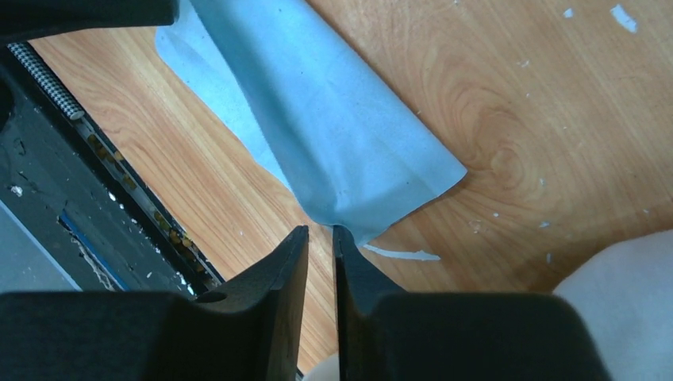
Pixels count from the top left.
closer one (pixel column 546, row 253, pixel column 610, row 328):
pixel column 610, row 328
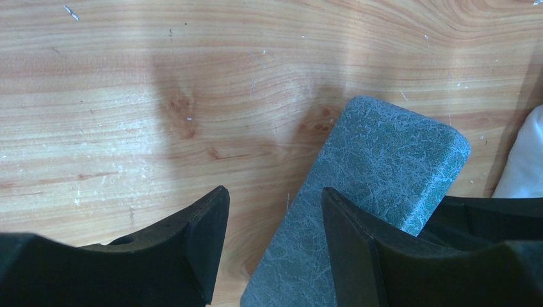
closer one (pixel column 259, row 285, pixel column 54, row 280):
pixel column 54, row 280
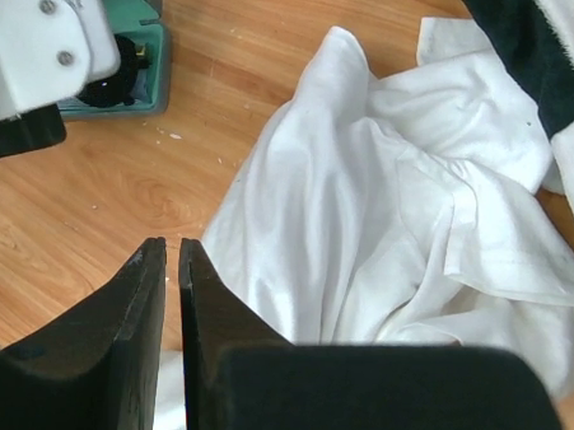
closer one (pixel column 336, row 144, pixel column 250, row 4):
pixel column 336, row 144
